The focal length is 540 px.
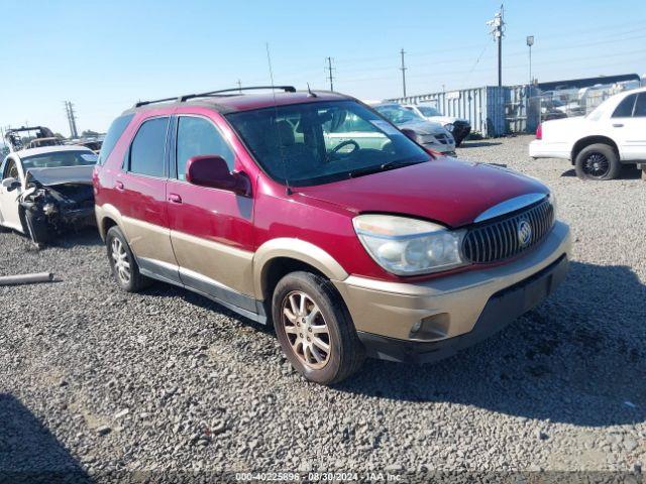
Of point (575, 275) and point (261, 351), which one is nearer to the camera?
point (261, 351)

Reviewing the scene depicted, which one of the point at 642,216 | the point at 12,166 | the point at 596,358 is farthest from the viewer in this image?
the point at 12,166

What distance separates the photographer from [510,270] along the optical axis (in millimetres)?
3176

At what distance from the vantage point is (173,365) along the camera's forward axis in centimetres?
410

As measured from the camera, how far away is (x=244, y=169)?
3.76 meters

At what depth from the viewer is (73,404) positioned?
367 centimetres

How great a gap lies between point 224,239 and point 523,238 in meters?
2.03

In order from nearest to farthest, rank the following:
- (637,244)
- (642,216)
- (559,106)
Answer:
(637,244) → (642,216) → (559,106)

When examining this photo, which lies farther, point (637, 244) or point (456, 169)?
point (637, 244)

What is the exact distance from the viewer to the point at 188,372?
3.97 meters

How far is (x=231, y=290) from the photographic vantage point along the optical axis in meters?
4.05

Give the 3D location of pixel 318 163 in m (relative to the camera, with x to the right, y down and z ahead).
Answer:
(-0.03, -0.56, 3.89)

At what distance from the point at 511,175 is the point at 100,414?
10.6ft

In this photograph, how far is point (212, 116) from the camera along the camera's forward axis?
4141 millimetres

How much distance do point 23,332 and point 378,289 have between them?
12.4ft

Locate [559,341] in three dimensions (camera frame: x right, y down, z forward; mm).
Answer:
(1692, 711, 3873)

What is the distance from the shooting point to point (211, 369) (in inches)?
157

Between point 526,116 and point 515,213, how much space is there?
80.2 feet

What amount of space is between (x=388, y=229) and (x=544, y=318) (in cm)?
196

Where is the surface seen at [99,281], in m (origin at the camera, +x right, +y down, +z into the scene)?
(-2.65, 0.47, 6.43)

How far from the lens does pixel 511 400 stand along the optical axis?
10.7 ft

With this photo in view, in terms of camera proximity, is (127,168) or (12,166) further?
(12,166)

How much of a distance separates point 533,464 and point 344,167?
2.21 meters
